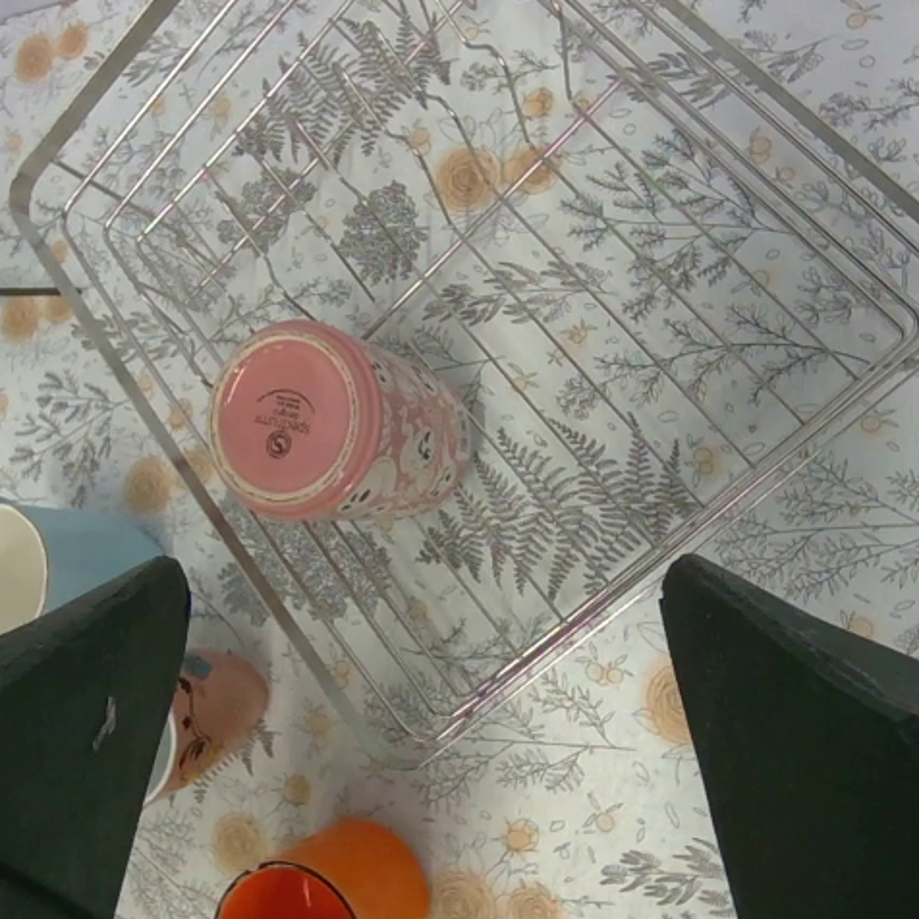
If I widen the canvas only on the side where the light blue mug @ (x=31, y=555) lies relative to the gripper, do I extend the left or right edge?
Left
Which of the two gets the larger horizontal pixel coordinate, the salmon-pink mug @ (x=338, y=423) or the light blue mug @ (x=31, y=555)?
The salmon-pink mug
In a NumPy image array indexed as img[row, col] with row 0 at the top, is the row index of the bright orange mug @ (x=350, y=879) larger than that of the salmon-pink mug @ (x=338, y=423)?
Yes
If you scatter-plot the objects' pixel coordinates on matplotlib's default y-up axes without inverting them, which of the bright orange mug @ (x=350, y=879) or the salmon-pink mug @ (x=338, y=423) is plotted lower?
The salmon-pink mug
